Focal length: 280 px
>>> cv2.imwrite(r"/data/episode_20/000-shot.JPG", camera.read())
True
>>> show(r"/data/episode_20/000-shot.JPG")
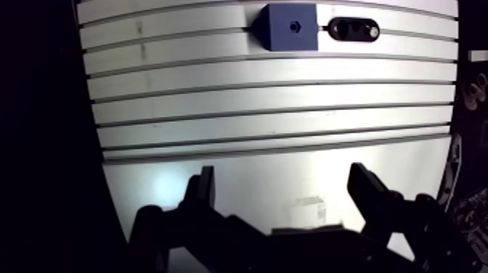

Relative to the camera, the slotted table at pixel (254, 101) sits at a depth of 50 cm.
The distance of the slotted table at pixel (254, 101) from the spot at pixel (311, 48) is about 15 cm.
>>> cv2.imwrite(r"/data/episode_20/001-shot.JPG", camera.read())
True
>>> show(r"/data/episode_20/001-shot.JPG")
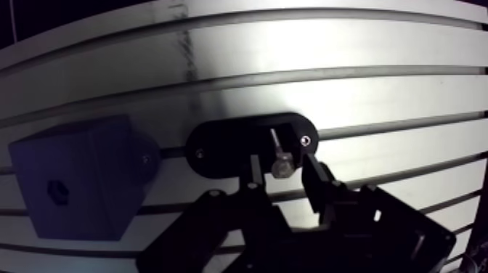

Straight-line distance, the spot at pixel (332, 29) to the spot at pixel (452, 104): 15 cm.
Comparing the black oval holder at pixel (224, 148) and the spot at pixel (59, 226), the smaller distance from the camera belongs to the spot at pixel (59, 226).
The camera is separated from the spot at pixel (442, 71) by 21 cm.
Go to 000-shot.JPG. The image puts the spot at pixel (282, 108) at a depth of 51 cm.
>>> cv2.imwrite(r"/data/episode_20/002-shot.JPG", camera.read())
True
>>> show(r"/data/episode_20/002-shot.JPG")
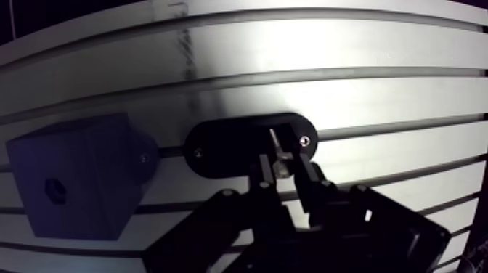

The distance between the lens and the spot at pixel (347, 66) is 21 cm.
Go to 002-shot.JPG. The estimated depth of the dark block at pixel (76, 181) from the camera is 15 cm.
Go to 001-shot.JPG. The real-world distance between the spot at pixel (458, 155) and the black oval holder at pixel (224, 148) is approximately 25 cm.
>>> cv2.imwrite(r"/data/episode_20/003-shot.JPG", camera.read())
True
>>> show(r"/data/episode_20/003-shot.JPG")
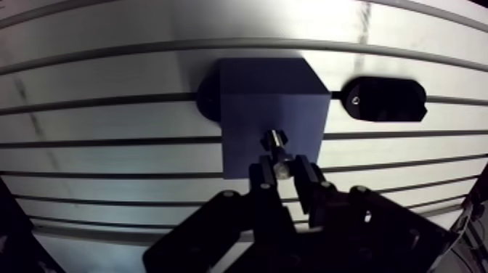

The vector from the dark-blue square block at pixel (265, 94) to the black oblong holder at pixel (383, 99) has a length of 13 cm.
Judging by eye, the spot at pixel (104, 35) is 21 cm from the camera.
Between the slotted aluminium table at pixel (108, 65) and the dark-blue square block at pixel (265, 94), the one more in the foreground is the dark-blue square block.
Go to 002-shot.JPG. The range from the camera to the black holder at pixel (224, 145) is 21 cm.
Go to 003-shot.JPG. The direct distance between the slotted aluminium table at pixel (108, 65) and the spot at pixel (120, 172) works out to 13 cm.
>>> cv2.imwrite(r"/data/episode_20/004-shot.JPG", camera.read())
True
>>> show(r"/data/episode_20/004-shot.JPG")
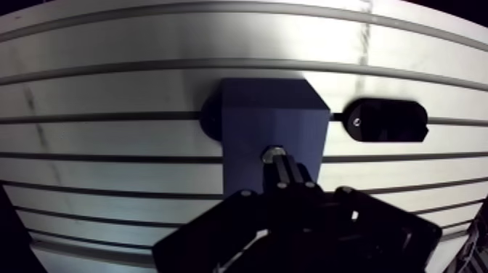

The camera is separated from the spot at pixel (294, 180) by 14 cm.
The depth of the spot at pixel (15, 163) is 29 cm.
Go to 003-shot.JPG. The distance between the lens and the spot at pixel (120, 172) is 31 cm.
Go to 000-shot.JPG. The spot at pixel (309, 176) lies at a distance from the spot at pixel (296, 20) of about 31 cm.
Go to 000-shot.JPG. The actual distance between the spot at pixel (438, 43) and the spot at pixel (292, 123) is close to 38 cm.
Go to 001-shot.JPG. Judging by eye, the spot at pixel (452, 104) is 22 cm from the camera.
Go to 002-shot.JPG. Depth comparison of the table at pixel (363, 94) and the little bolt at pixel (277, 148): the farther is the table.
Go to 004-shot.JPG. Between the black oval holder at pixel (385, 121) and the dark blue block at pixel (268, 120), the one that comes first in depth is the dark blue block.
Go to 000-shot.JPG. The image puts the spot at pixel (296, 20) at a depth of 38 cm.
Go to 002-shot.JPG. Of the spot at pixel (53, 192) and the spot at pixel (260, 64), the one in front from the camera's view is the spot at pixel (53, 192).
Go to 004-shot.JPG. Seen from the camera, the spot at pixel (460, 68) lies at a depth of 23 cm.
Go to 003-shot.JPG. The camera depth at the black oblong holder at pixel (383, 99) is 23 cm.
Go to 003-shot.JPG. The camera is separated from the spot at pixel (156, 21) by 21 cm.
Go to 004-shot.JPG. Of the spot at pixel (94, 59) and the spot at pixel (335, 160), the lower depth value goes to the spot at pixel (94, 59).
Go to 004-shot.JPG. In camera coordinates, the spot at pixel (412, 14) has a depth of 21 cm.
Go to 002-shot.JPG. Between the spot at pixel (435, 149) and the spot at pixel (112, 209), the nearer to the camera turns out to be the spot at pixel (112, 209).
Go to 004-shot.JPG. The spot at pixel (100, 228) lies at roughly 34 cm from the camera.
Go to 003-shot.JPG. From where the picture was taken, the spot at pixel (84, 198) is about 33 cm away.
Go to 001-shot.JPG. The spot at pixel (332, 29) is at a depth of 20 cm.
